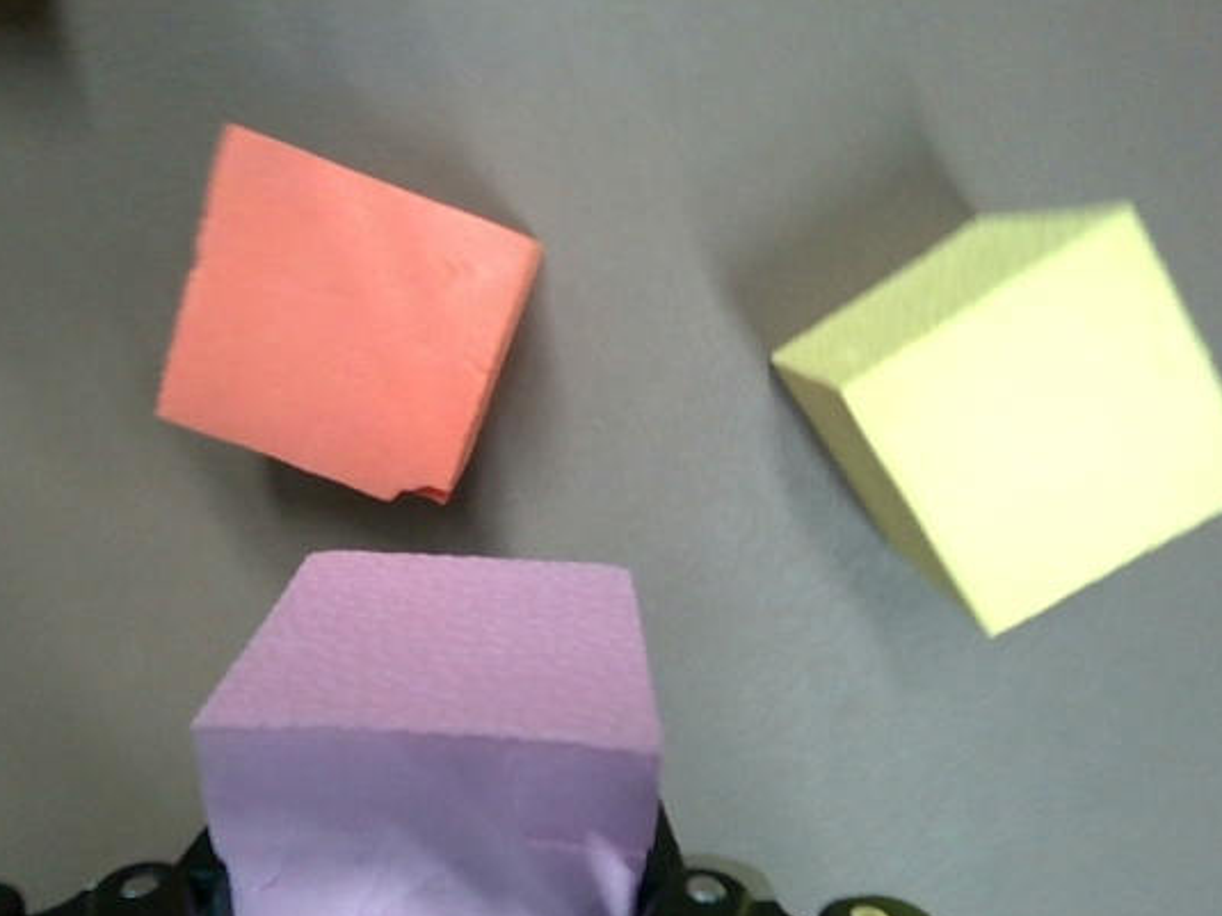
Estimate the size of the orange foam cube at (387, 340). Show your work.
Actual span ≈ 6.2 cm
Opposite edges: (193, 269), (495, 380)
Span in the image = √((495 − 193)² + (380 − 269)²) = 322 px
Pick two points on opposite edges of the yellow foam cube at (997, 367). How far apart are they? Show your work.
Actual span ≈ 8.2 cm
Opposite edges: (934, 250), (1109, 571)
Span in the image = √((1109 − 934)² + (571 − 250)²) = 366 px
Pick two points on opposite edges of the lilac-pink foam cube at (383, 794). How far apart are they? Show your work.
Actual span ≈ 5.8 cm
Opposite edges: (204, 794), (656, 794)
Span in the image = 656 − 204 = 452 px
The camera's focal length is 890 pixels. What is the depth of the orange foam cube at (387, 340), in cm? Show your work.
Distance = focal length × actual span / span in the image = 890 × 6.2 / 322 = 17.1 cm
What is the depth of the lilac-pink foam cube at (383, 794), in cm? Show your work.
Distance = focal length × actual span / span in the image = 890 × 5.8 / 452 = 11.4 cm
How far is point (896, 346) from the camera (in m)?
0.172
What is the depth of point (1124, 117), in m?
0.208
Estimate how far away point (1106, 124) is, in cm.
20.9
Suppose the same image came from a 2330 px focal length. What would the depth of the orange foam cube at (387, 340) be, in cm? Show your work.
Distance = focal length × actual span / span in the image = 2330 × 6.2 / 322 = 44.9 cm
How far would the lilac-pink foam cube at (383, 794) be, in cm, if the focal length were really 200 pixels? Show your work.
Distance = focal length × actual span / span in the image = 200 × 5.8 / 452 = 2.6 cm
